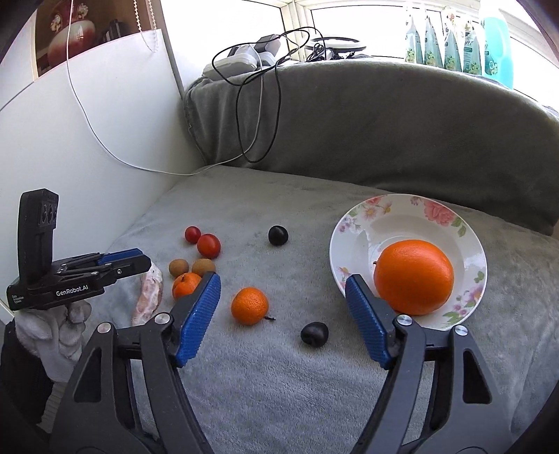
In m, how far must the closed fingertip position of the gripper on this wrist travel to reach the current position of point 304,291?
0.09

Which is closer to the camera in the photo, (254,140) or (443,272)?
(443,272)

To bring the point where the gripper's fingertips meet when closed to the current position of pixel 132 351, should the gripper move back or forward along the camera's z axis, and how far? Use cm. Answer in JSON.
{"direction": "back", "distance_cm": 7.5}

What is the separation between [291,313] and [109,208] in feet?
1.31

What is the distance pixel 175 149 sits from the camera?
0.45 m

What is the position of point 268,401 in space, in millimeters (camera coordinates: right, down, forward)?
(-10, 149, 130)

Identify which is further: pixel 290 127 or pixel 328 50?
pixel 328 50

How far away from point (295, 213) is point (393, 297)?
0.19m

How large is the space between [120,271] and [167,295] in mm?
84

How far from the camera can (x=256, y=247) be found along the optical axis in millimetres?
272

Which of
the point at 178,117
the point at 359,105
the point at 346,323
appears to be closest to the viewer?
the point at 346,323

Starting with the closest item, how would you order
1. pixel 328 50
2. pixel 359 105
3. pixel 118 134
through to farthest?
1. pixel 359 105
2. pixel 118 134
3. pixel 328 50

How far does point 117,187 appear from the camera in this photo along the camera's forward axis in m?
0.34

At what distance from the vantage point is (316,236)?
26.5 centimetres

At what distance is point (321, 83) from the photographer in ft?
0.88

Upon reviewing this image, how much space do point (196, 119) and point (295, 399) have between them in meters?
0.52

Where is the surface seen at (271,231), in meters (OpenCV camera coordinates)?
(-0.011, 0.014, 0.265)

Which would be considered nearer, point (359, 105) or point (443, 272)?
point (443, 272)

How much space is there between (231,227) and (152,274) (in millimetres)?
133

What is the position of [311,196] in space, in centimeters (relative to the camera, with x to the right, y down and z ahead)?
(4.7, -3.6, 32.6)

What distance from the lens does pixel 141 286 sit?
224 millimetres

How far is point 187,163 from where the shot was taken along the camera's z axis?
487 millimetres

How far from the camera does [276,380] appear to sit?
0.476ft

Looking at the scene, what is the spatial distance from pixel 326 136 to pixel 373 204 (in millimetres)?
146

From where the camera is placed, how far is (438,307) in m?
0.13

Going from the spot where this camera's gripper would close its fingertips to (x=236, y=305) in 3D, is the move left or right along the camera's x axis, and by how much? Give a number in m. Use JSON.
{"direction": "left", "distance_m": 0.042}

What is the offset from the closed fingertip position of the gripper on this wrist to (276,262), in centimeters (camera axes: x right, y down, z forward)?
(-0.6, 1.3, 11.9)
